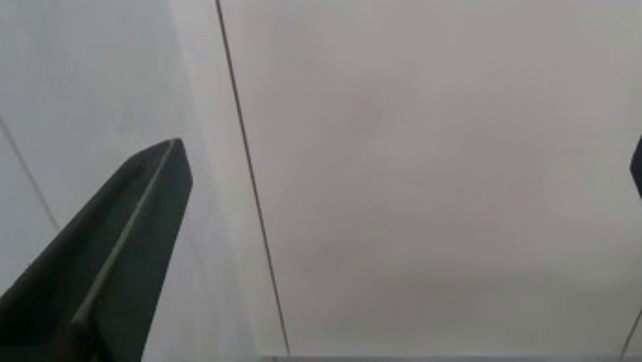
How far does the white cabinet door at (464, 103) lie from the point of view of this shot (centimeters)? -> 45.2 cm from the camera.
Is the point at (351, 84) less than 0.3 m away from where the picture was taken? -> no
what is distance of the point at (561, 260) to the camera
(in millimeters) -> Roughly 560 mm.
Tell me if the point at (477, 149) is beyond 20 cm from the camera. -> yes
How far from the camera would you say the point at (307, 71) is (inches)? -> 17.7 in or so.
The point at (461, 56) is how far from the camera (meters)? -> Around 0.426 m.
